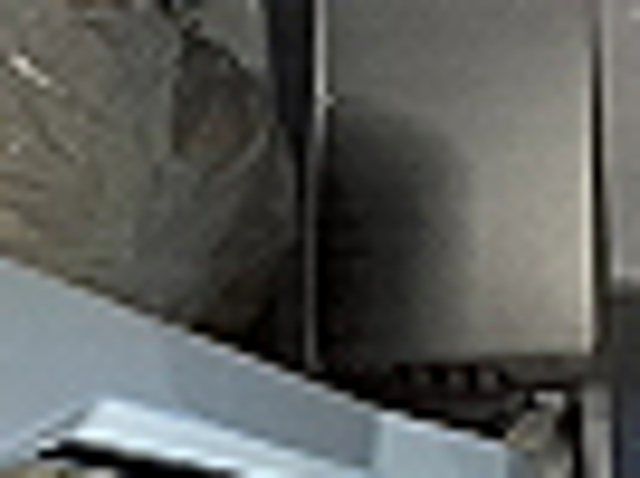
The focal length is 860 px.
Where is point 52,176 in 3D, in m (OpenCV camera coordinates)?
(-0.100, -0.023, 0.340)

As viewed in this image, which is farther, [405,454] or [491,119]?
[491,119]

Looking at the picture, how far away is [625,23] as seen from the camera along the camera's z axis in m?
0.38

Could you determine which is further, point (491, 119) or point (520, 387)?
point (491, 119)

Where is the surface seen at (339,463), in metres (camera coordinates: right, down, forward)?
(0.006, 0.070, 0.265)

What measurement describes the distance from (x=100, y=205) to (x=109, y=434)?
0.17 metres

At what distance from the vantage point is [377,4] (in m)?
0.52

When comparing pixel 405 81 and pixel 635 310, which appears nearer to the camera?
pixel 635 310

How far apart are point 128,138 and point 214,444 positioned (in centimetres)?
16.8

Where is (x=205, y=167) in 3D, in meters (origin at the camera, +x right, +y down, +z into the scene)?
(-0.048, -0.030, 0.377)

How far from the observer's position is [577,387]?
0.40 m

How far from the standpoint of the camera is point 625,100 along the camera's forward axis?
0.37 metres

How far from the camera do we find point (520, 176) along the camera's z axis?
43.8 cm

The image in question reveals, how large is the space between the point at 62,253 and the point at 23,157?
0.123 ft

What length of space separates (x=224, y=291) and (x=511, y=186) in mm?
155

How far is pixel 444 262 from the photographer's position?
46.5 cm

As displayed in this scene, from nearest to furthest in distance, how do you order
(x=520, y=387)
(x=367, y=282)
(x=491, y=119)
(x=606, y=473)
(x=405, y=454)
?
(x=405, y=454)
(x=606, y=473)
(x=520, y=387)
(x=491, y=119)
(x=367, y=282)

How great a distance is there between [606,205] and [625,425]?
9.7cm

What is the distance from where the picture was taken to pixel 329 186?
0.52 meters

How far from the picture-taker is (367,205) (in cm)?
49.9

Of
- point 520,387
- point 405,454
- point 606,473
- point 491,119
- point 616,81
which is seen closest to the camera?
point 405,454

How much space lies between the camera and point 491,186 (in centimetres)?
45.0

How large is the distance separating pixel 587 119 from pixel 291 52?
18.3 centimetres
